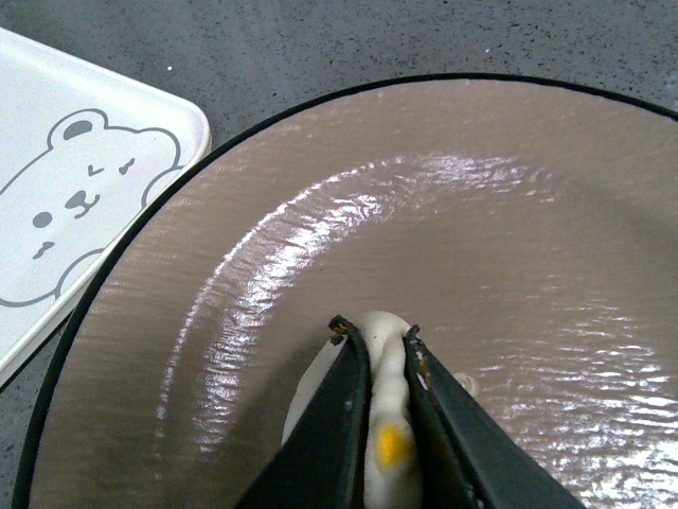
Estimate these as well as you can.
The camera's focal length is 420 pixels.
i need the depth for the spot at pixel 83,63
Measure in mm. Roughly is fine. 269 millimetres
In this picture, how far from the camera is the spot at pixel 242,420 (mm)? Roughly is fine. 127 millimetres
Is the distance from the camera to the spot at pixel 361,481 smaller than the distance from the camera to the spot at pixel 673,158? Yes
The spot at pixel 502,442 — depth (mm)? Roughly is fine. 63 millimetres
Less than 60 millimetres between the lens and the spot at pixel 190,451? No
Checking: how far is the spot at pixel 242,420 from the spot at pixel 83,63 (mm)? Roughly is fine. 263 millimetres
